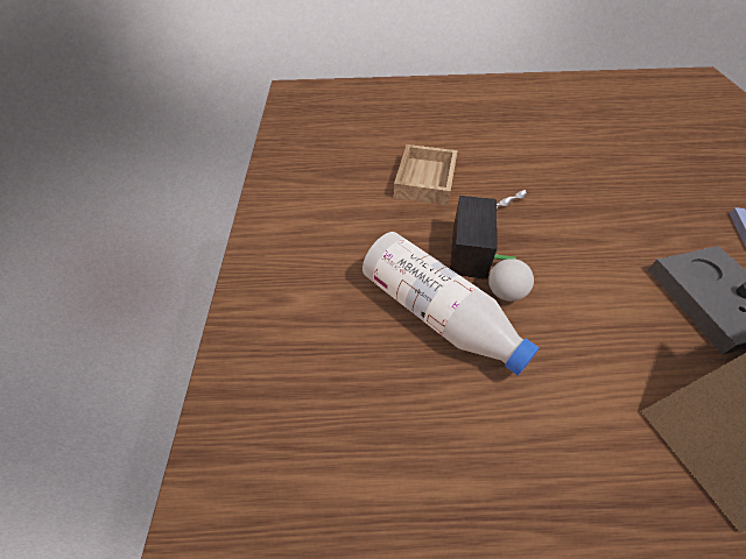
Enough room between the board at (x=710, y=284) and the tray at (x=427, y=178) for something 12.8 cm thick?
Yes
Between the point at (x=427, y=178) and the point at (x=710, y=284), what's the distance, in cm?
32.7 cm
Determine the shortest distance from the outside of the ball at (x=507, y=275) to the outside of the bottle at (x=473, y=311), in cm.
2.2 cm
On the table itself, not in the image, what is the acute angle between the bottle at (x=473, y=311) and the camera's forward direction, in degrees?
44 degrees
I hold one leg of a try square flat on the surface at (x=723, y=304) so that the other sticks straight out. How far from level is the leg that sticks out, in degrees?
90 degrees
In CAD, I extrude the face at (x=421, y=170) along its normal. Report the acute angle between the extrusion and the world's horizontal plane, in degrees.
90 degrees
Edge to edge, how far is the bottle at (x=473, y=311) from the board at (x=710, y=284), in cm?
17.9 cm
